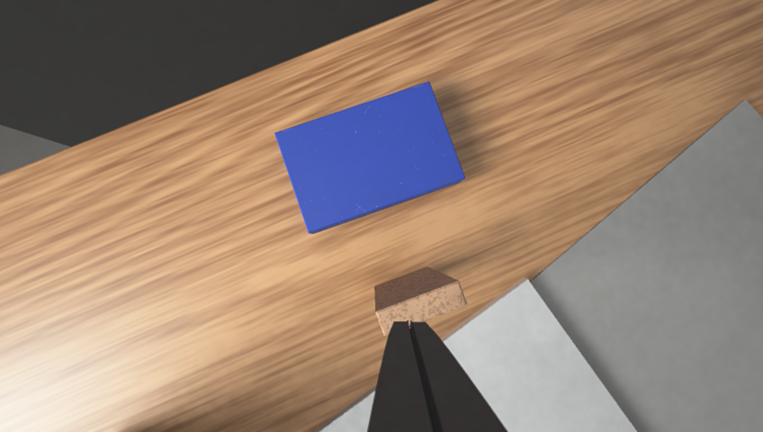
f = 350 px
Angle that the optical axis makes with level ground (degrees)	86
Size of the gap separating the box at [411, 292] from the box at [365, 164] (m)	0.05
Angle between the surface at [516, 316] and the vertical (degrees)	90
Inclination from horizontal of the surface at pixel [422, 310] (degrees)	0
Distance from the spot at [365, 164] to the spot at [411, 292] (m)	0.10
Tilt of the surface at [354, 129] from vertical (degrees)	90
